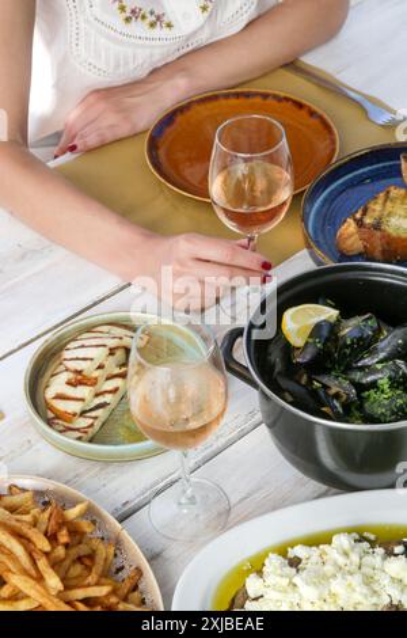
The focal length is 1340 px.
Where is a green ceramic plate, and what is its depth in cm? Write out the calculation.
Position in the image: (120, 421)
Edges: (59, 330), (113, 460)
Size in pixels = sqrt((113 - 59)^2 + (460 - 330)^2) = 141 px
Real size: about 14.3 cm
Distance from the camera = focal length * real size / size in pixels = 1340 * 14.3 / 141 = 135.9 cm
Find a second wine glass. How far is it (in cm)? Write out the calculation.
Position in the image: (251, 175)
Edges: (251, 116), (251, 247)
Size in pixels = 247 - 116 = 131 px
Real size: about 14.4 cm
Distance from the camera = focal length * real size / size in pixels = 1340 * 14.4 / 131 = 147.3 cm
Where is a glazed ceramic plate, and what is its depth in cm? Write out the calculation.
Position in the image: (210, 111)
Edges: (147, 145), (334, 128)
Size in pixels = sqrt((334 - 147)^2 + (145 - 128)^2) = 188 px
Real size: about 23.9 cm
Distance from the camera = focal length * real size / size in pixels = 1340 * 23.9 / 188 = 170.4 cm
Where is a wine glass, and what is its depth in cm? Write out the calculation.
Position in the image: (181, 420)
Edges: (170, 325), (191, 539)
Size in pixels = sqrt((191 - 170)^2 + (539 - 325)^2) = 215 px
Real size: about 19.7 cm
Distance from the camera = focal length * real size / size in pixels = 1340 * 19.7 / 215 = 122.8 cm
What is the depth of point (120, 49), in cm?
182.1
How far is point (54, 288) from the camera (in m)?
1.524
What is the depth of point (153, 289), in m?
1.537
